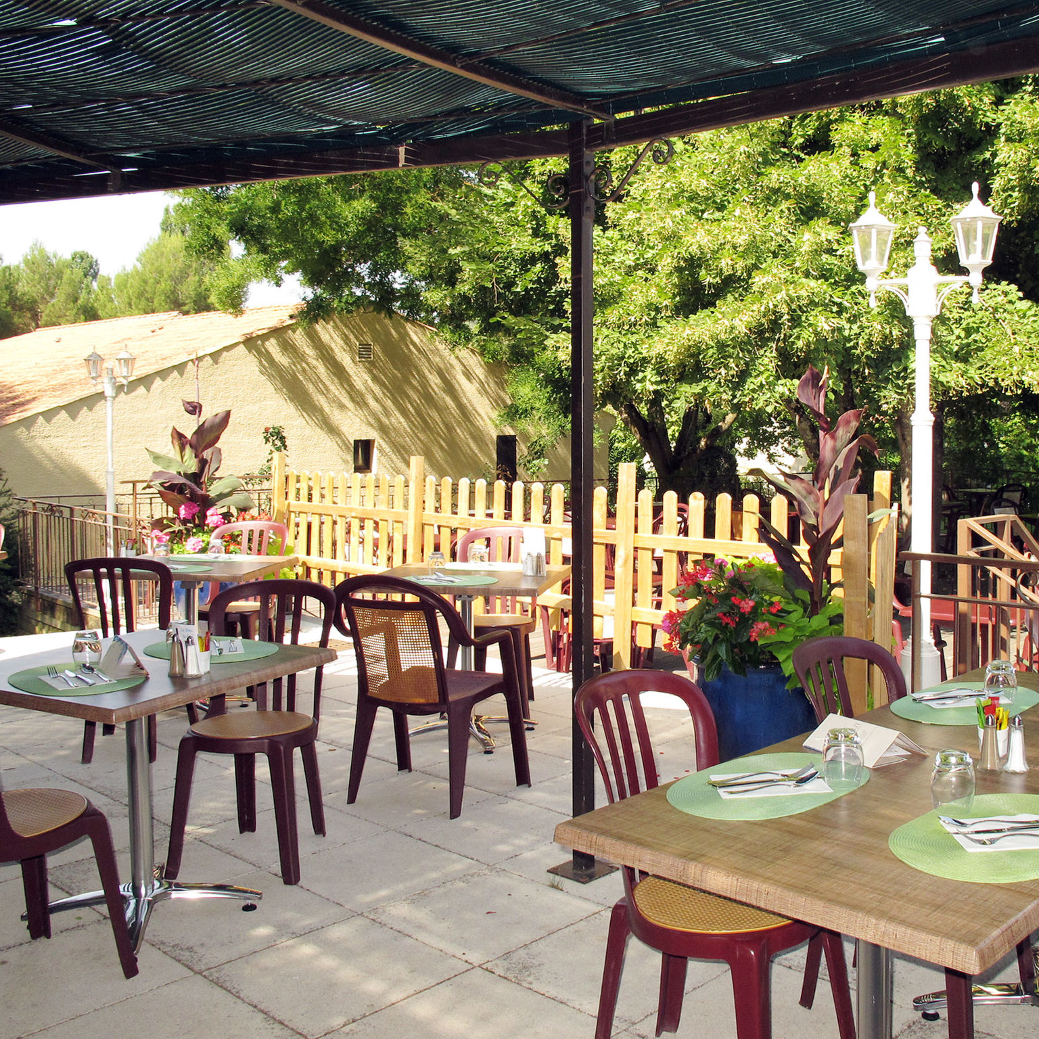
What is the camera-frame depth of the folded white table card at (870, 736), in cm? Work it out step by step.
Edges: (821, 722), (926, 754)
Physical size across the line of sight ≈ 28.9 cm
Apparent size = √((926 − 821)² + (754 − 722)²) = 110 px
Focal length ≈ 1060 px
Depth = focal length × physical size / apparent size = 1060 × 28.9 / 110 = 278.5 cm
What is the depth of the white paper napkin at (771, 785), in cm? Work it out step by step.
Edges: (715, 787), (825, 779)
Physical size across the line of sight ≈ 26.1 cm
Apparent size = √((825 − 715)² + (787 − 779)²) = 110 px
Depth = focal length × physical size / apparent size = 1060 × 26.1 / 110 = 251.5 cm
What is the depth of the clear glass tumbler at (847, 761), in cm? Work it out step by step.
Edges: (844, 727), (844, 785)
Physical size across the line of sight ≈ 14.1 cm
Apparent size = 785 − 727 = 58 px
Depth = focal length × physical size / apparent size = 1060 × 14.1 / 58 = 257.7 cm
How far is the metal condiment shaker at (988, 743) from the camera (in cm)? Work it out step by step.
Edges: (991, 715), (988, 771)
Physical size across the line of sight ≈ 14.2 cm
Apparent size = √((991 − 988)² + (771 − 715)²) = 56 px
Depth = focal length × physical size / apparent size = 1060 × 14.2 / 56 = 268.8 cm
